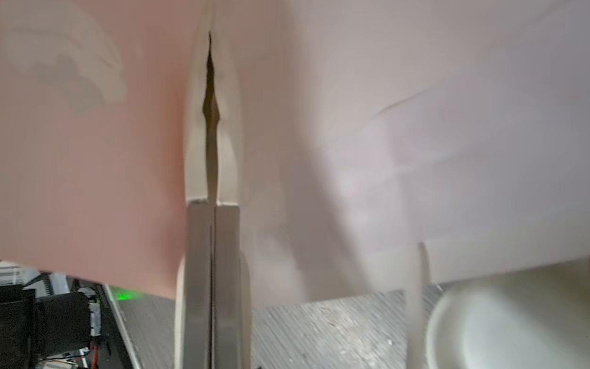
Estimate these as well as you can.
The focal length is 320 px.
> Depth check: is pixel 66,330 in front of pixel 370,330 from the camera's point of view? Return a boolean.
false
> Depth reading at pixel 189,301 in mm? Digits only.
77
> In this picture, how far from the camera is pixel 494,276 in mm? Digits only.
142
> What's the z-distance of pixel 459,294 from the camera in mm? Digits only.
143
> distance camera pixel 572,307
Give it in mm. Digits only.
133
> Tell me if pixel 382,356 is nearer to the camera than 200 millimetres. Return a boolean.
true
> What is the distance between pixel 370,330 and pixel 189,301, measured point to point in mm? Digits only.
119
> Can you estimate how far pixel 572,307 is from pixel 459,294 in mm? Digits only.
30
